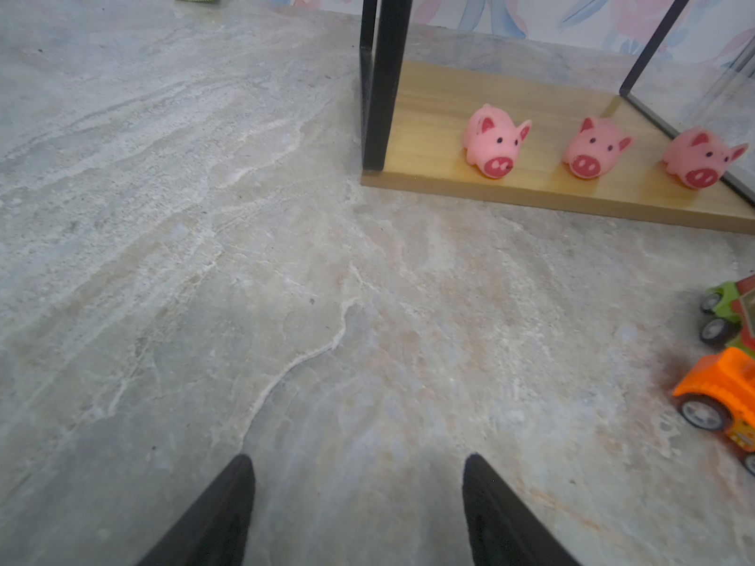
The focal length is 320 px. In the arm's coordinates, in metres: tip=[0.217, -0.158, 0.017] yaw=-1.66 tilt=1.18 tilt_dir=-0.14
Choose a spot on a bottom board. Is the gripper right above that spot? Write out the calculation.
Bottom board: pixel (428, 97)
Going straight down, the gripper lands at: (351, 482)
Error right in the image ≈ 0.060 m
Error up in the image ≈ 0.268 m
Image right, in the arm's axes = (cos(yaw), sin(yaw)) = (cos(-1.66), sin(-1.66)) = (-0.089, -0.996)
Image up, in the arm's axes = (-sin(yaw), cos(yaw)) = (0.996, -0.089)
Move = error right * image right + error up * image up = 0.060 * (-0.089, -0.996) + 0.268 * (0.996, -0.089) = (0.262, -0.084) m
New position = tip + move = (0.217, -0.158) + (0.262, -0.084) = (0.479, -0.242) m
Length of the move = sqrt(0.262^2 + (-0.084)^2) = 0.275 m
Lined up (within 0.02 m)? 0.275 >= 0.02, so no
